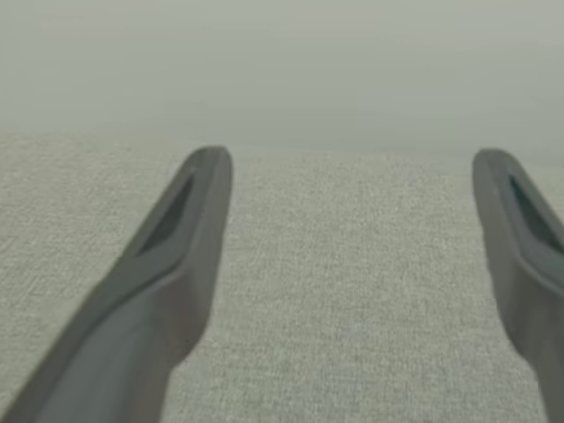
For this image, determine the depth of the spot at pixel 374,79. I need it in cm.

69.0 cm

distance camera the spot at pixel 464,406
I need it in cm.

24.6 cm

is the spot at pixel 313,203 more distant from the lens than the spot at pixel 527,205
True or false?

True

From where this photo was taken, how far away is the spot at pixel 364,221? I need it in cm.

35.6 cm

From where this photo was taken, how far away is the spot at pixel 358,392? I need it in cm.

25.5 cm

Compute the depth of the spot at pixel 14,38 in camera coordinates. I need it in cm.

74.5 cm

